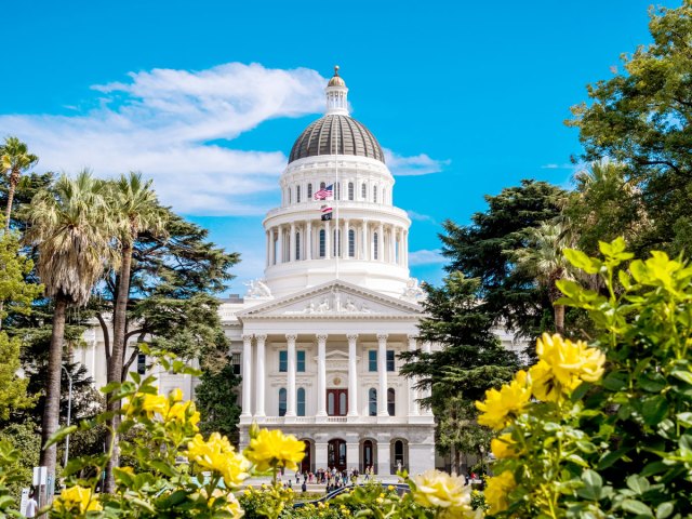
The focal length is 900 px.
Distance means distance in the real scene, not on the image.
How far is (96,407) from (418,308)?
93.1 feet

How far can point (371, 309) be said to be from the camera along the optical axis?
75.2 metres

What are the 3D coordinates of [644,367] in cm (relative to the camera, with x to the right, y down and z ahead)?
(120, 43, 362)

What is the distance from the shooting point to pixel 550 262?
3281 cm

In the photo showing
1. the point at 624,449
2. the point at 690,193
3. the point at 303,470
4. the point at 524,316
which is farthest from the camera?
the point at 303,470

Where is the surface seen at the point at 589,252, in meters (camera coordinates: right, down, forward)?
(7.81, -0.23, 28.88)

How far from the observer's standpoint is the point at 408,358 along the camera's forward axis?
43.1 metres

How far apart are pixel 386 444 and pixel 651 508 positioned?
70182mm

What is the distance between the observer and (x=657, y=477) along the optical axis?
3609mm

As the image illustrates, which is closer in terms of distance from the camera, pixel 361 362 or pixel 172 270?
pixel 172 270

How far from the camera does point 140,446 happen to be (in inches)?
195

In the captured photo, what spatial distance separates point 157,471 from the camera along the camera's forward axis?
512 cm

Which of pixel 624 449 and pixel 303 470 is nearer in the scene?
pixel 624 449

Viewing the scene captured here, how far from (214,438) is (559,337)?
178 centimetres

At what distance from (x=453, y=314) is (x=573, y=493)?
37933 mm

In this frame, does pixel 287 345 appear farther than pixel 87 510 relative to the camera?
Yes

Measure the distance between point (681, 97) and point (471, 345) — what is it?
17967 millimetres

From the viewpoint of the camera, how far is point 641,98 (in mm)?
26984

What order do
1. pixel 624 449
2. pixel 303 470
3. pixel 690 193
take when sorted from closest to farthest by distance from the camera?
pixel 624 449 < pixel 690 193 < pixel 303 470

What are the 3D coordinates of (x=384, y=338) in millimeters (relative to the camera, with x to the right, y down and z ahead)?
(3190, 6605, 74938)

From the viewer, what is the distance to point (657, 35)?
2697 cm

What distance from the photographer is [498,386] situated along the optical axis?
119 feet

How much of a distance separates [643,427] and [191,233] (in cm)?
4691
